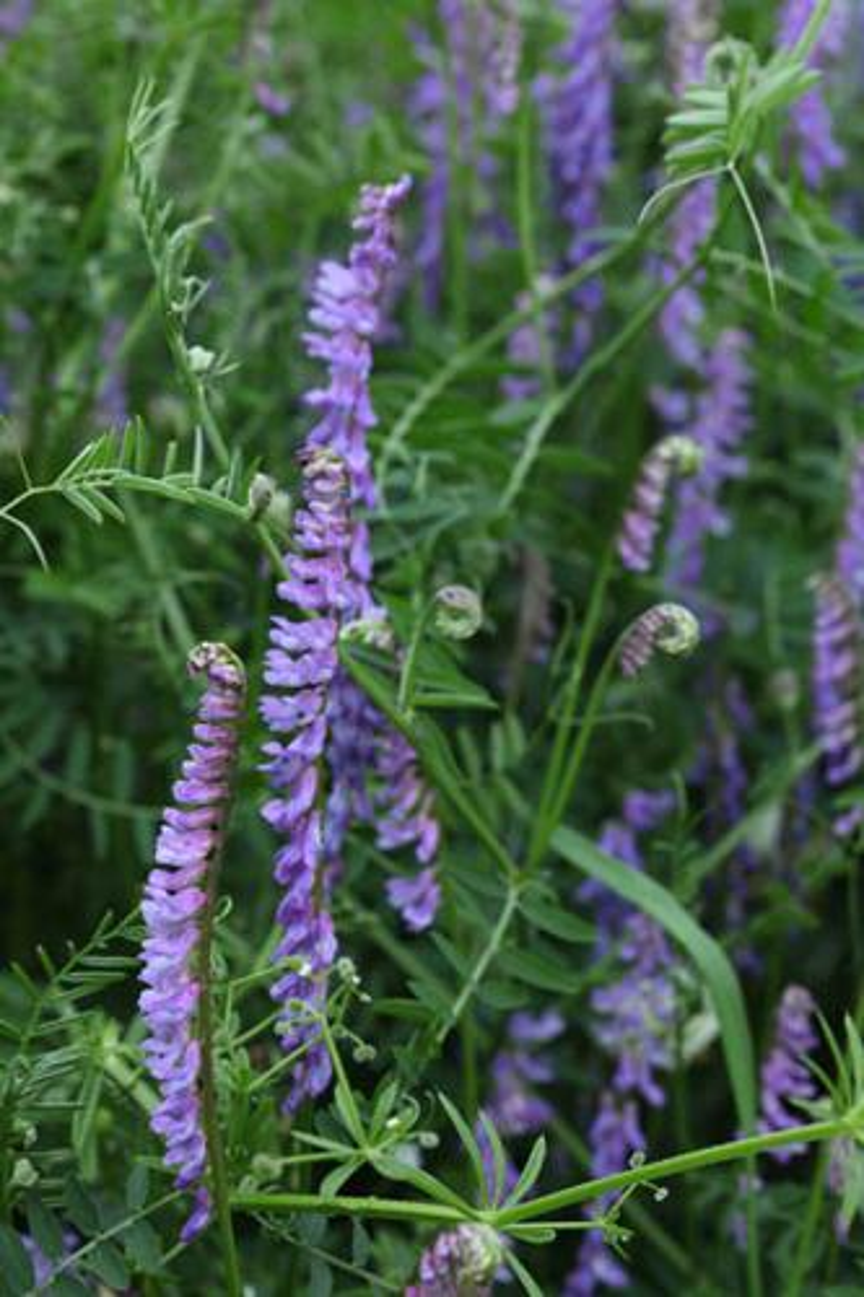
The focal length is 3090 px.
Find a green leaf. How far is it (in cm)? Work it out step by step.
Position in the image: (688, 945)
Endpoints: (569, 828), (753, 1121)
Size in the image = sqrt((753 - 569)**2 + (1121 - 828)**2) = 346 px
Actual size ~ 6.4 cm
Distance from the camera = focal length * actual size / size in the image = 3090 * 6.4 / 346 = 57.2 cm
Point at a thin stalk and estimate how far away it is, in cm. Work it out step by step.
Position in the image: (559, 1197)
Endpoints: (237, 1207), (860, 1124)
Size in the image = sqrt((860 - 237)**2 + (1207 - 1124)**2) = 629 px
Actual size ~ 9.4 cm
Distance from the camera = focal length * actual size / size in the image = 3090 * 9.4 / 629 = 46.2 cm
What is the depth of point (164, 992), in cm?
45.6
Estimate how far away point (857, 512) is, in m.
0.701
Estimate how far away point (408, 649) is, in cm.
54.3
